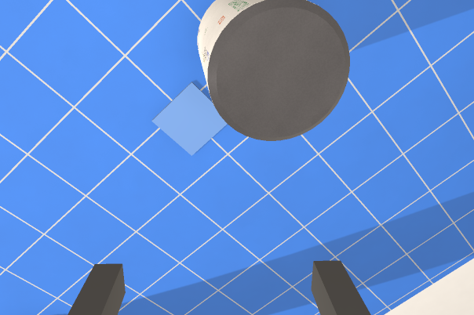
Does the can sit on the left-hand side of the gripper in this picture? Write 1 for yes and 0 for no.

0

Aligning with point column 279, row 131. Lateral correction? Vertical correction? Roughly is fine.

right 33 millimeters, up 45 millimeters

Report fingertip-to-point column 151, row 206 range. Roughly is fine.

roughly 200 millimeters

